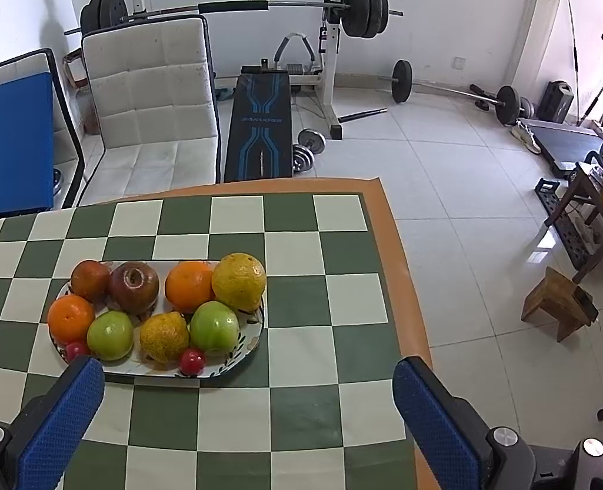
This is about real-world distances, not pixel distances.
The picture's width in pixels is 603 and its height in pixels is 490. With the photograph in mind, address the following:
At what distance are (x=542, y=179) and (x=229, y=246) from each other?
6.702 ft

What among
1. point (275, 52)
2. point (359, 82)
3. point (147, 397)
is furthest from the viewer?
point (359, 82)

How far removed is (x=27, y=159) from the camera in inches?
32.60

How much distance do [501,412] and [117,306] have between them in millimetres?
1271

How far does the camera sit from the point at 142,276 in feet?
1.280

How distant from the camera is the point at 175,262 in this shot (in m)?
0.446

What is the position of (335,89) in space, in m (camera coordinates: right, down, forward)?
(0.246, -1.020, 2.242)

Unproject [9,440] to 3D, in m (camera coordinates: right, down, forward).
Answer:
(-0.066, 0.046, 0.054)

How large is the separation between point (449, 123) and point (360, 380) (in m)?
2.176

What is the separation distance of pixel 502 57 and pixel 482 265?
178.1cm

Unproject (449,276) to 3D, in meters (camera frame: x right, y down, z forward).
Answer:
(0.607, 0.124, 1.395)

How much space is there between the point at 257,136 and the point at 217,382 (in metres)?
1.365

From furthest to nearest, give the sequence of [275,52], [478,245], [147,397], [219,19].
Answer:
[275,52]
[219,19]
[478,245]
[147,397]

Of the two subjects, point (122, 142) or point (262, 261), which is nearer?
point (262, 261)

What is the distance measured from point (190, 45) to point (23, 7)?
1.059 m

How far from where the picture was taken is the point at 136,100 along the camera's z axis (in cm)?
99.4

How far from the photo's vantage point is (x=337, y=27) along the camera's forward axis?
5.450 feet

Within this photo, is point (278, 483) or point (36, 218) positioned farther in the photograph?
point (36, 218)

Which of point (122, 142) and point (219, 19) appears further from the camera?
point (219, 19)

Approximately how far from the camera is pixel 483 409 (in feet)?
3.499

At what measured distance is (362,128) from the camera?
1973 millimetres

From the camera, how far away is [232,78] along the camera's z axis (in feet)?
6.683

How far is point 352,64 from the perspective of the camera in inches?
85.16
